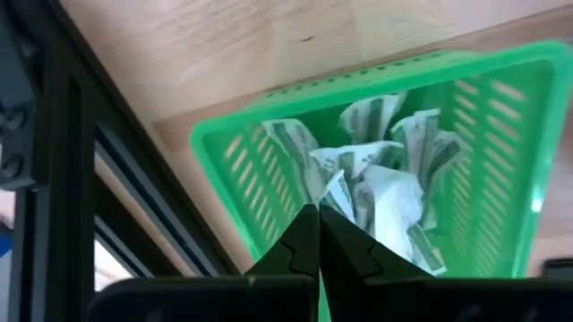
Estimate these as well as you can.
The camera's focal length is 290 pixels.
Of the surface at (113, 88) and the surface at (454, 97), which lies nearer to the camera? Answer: surface at (454, 97)
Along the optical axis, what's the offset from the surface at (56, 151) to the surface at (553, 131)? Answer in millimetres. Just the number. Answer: -33
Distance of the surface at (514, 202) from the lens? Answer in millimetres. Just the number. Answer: 105
